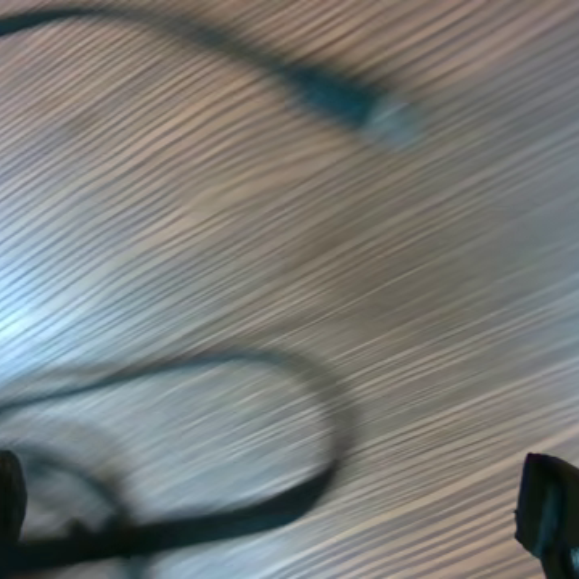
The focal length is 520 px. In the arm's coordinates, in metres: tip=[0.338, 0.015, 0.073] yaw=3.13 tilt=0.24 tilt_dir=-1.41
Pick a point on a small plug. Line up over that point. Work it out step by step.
Small plug: pixel (346, 98)
Where the gripper would land: (290, 341)
Error right in the image ≈ 0.016 m
Error up in the image ≈ 0.079 m
Image right, in the arm's axes = (cos(yaw), sin(yaw)) = (cos(3.13), sin(3.13)) = (-1.000, 0.012)
Image up, in the arm's axes = (-sin(yaw), cos(yaw)) = (-0.012, -1.000)
Move = error right · image right + error up · image up = 0.016 · (-1.000, 0.012) + 0.079 · (-0.012, -1.000) = (-0.017, -0.079) m
New position = tip + move = (0.338, 0.015) + (-0.017, -0.079) = (0.321, -0.064) m
Length of the move = √((-0.017)² + (-0.079)²) = 0.081 m
Already lined up (within 0.02 m)? 0.081 ≥ 0.02, so no
